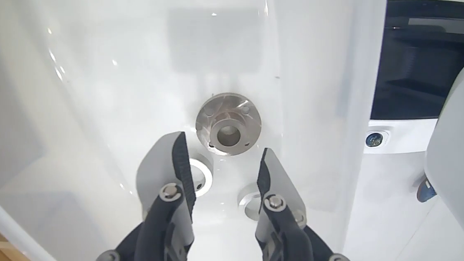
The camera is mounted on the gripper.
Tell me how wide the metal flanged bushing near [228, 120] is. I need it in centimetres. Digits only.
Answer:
5.5
